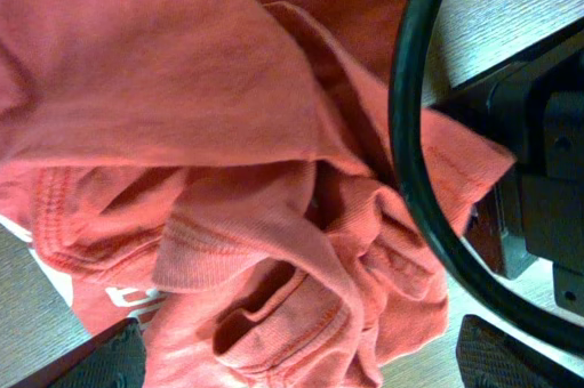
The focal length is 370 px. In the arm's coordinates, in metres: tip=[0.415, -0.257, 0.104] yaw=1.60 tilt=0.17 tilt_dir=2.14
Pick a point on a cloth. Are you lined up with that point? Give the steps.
Cloth: at (236, 255)
Going straight down, the gripper lands at: (282, 245)
Offset right in the image ≈ -0.017 m
Offset up in the image ≈ -0.004 m
Image right, in the arm's axes = (cos(yaw), sin(yaw)) = (cos(1.60), sin(1.60)) = (-0.029, 1.000)
Image up, in the arm's axes = (-sin(yaw), cos(yaw)) = (-1.000, -0.029)
Move = offset right × image right + offset up × image up = -0.017 × (-0.029, 1.000) + (-0.004) × (-1.000, -0.029) = (0.004, -0.017) m
New position = tip + move = (0.415, -0.257) + (0.004, -0.017) = (0.419, -0.274) m
Length of the move = √(0.004² + (-0.017)²) = 0.017 m
Lined up (within 0.02 m)? 0.017 < 0.02, so yes
